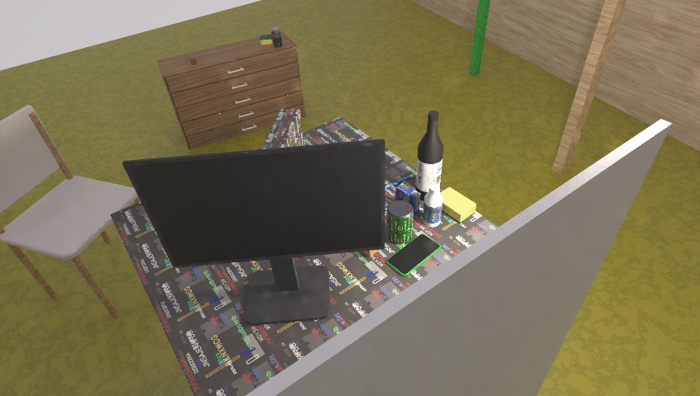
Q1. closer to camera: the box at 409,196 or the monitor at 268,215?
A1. the monitor

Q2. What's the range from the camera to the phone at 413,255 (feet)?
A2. 4.1 ft

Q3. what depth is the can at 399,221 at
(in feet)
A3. 4.0 ft

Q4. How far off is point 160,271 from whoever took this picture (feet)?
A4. 4.2 ft

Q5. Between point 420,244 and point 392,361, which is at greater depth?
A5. point 420,244

